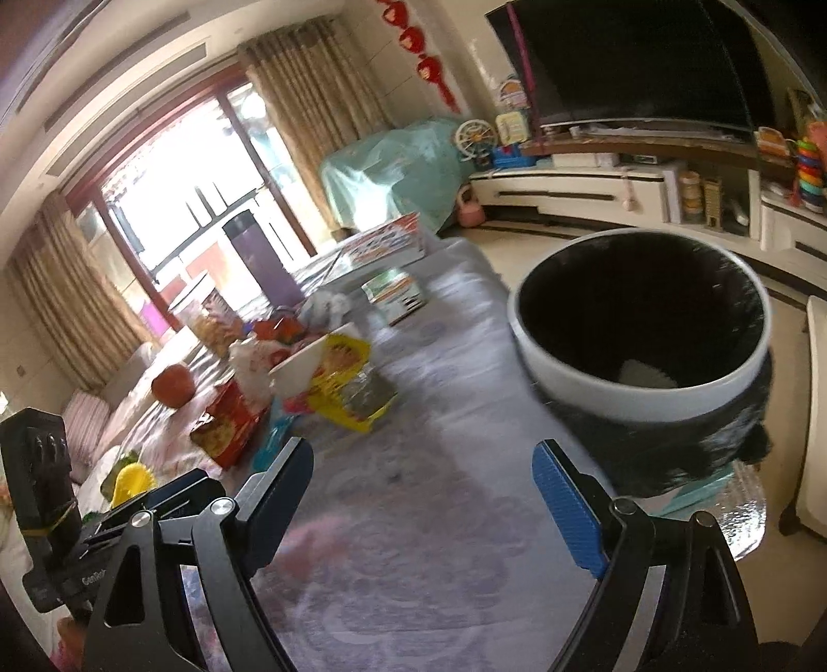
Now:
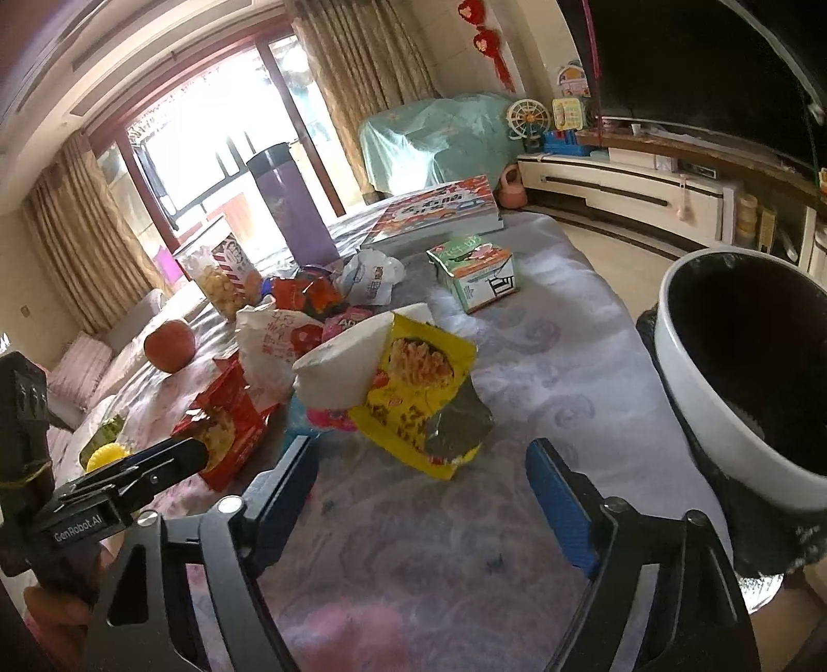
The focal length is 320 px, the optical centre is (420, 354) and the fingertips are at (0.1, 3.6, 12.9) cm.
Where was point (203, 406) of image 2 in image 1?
[211, 412]
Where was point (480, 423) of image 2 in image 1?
[377, 388]
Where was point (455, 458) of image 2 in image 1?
[371, 415]
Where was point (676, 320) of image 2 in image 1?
[523, 302]
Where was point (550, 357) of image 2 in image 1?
[435, 346]
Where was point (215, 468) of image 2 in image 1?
[223, 452]
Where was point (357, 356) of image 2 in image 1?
[306, 360]
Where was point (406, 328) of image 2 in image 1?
[335, 339]
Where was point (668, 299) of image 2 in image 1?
[521, 287]
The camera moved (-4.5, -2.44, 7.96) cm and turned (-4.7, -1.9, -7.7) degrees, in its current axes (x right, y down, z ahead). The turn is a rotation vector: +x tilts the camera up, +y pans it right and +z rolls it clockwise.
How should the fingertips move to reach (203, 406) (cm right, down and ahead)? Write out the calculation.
In image 1: (211, 412)
Lens distortion: noticeable, but triangulation still works here
Without the rotation = (211, 412) rotated by (4.7, 1.9, 7.7) degrees = (223, 358)
Shift in y = 358 − 406 = -48 px
Pixels from centre = 358 − 354 = 4 px
Depth = (focal length × move down − pixels from centre × move ahead) / shift = (320 × (-2.44) − 4 × 7.96) / (-48) = (-780.8 − 31.84) / (-48) = -812.64 / (-48) = 16.9 cm
Right of the camera ≈ -13.9 cm
Down from the camera ≈ 3.3 cm
Offset = (right, down, depth) − fingertips = (-13.9, 3.3, 16.9) − (0.1, 3.6, 12.9) = (-14.0, -0.3, 4.0) cm
If I closed now, would that point be between the fingertips? no
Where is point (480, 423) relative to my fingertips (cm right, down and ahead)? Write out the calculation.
In image 1: (377, 388)
Lens distortion: small
Without the rotation = (377, 388) rotated by (4.7, 1.9, 7.7) degrees = (386, 356)
Shift in x = 386 − 480 = -94 px
Pixels from centre = 386 − 420 = -34 px
Depth = (focal length × move right − pixels from centre × move ahead) / shift = (320 × (-4.5) − (-34) × 7.96) / (-94) = (-1440 − (-270.64)) / (-94) = -1169.36 / (-94) = 12.4 cm
Right of the camera = (x − centre x) × depth / focal length = (480 − 420) × 12.4 / 320 = 2.3 cm
Down from the camera = (y − centre y) × depth / focal length = (423 − 354) × 12.4 / 320 = 2.7 cm
Offset = (right, down, depth) − fingertips = (2.3, 2.7, 12.4) − (0.1, 3.6, 12.9) = (2.2, -0.9, -0.5) cm
If I closed now, would that point be between the fingertips? maybe
